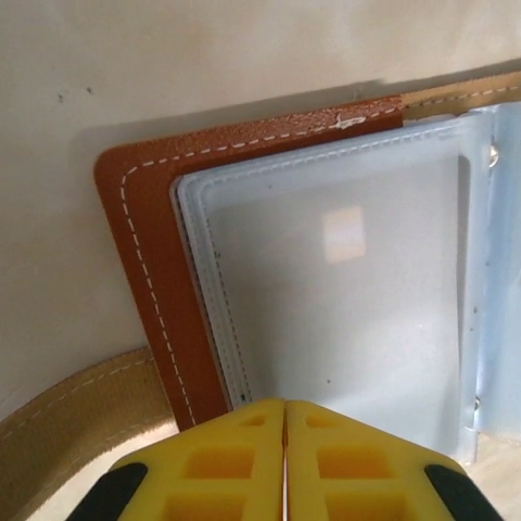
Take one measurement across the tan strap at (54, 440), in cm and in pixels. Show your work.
Real size ≈ 1.8 cm
Endpoints: (29, 402), (76, 473)
Size in pixels = √((76 - 29)² + (473 - 402)²) = 85 px
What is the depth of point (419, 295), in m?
0.097
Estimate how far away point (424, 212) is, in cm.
8.8
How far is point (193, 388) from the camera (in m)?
0.091
